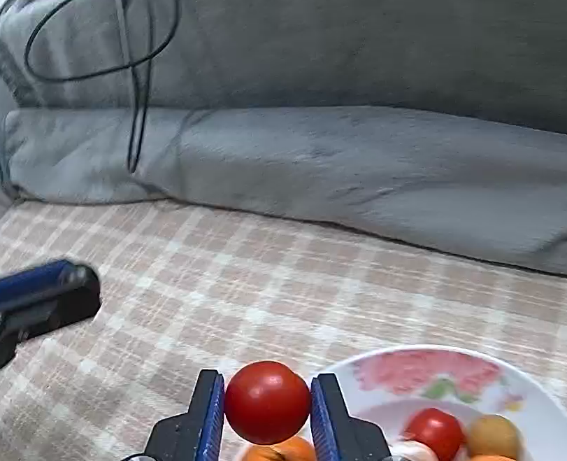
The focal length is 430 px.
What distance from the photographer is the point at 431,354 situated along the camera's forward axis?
200mm

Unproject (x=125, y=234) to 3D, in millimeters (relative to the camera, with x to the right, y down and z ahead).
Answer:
(-138, 2, 362)

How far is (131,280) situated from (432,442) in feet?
0.812

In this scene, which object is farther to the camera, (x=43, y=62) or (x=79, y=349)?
(x=43, y=62)

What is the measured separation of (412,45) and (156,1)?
0.624 ft

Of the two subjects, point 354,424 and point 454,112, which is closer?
point 354,424

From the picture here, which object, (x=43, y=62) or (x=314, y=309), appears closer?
(x=314, y=309)

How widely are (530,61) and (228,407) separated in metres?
0.249

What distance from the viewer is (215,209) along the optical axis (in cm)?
35.8

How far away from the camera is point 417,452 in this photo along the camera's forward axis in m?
0.145

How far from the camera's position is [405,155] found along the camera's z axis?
27.2cm

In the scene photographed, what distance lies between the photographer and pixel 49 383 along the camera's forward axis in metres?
0.266

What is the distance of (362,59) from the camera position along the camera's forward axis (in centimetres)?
27.0

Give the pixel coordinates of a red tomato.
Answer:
[267,401]

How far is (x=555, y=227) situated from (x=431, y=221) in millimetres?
85

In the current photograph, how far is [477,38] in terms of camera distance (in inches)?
8.83

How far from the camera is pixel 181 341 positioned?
0.273 meters

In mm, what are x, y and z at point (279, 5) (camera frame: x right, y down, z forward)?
(-1, -152, 263)
